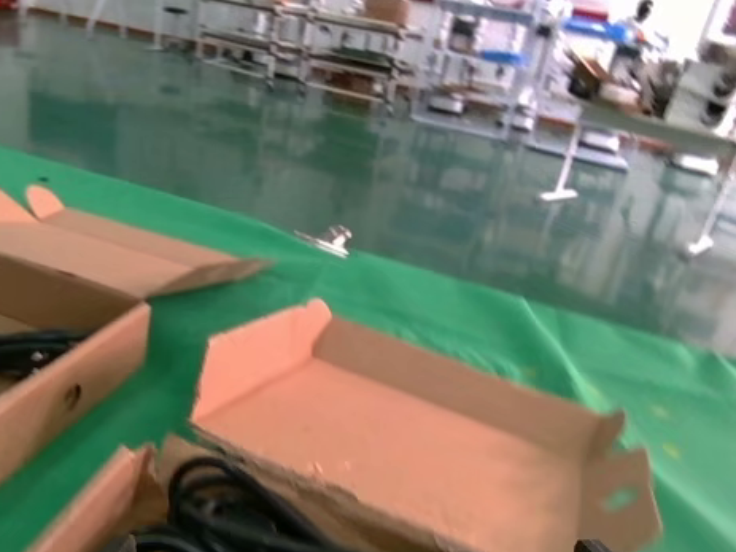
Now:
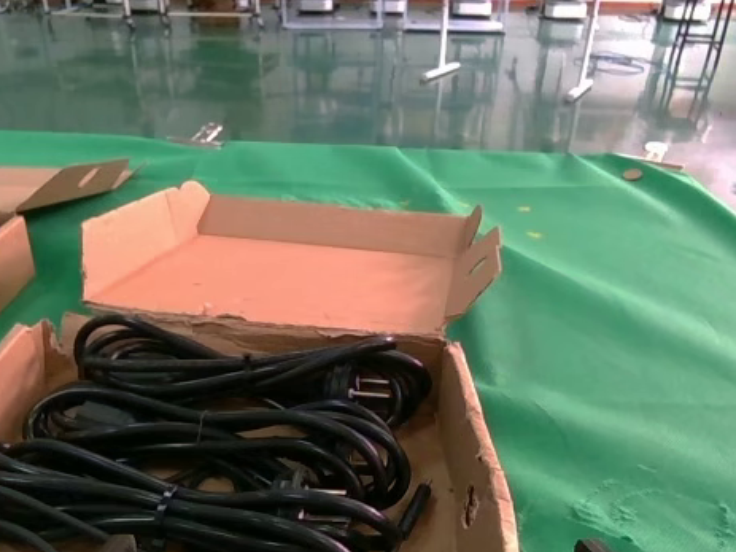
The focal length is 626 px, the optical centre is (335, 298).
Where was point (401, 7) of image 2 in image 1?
[528, 124]
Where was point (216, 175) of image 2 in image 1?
[338, 288]
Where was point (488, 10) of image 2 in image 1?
[615, 145]
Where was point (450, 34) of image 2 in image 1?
[573, 161]
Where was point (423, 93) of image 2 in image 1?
[533, 212]
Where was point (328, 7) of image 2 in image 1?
[457, 109]
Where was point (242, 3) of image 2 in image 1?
[376, 89]
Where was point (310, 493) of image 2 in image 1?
out of view
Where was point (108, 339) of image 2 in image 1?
[208, 482]
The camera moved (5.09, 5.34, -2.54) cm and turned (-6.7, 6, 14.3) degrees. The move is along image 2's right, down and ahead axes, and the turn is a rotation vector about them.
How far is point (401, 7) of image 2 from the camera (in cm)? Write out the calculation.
Same point in image 1: (528, 124)
Lens distortion: small
With the camera's turn undone = (528, 124) rotated by (6.7, -6, -14.3) degrees = (407, 12)
Shift in x = 407 - 401 = 6 px, too small to triangulate
Depth by eye: about 459.0 cm
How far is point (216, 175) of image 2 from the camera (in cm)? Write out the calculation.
Same point in image 1: (338, 288)
Lens distortion: small
With the camera's turn undone = (338, 288) rotated by (6.7, -6, -14.3) degrees = (261, 223)
Shift in y = 223 - 175 = 48 px
Pixels from centre = 223 - 298 = -75 px
Depth = (focal length * move down - pixels from centre * move ahead) / shift = (626 * 5.34 - (-75) * (-2.54)) / 48 = (3342.84 - 190.5) / 48 = 3152.34 / 48 = 65.7 cm
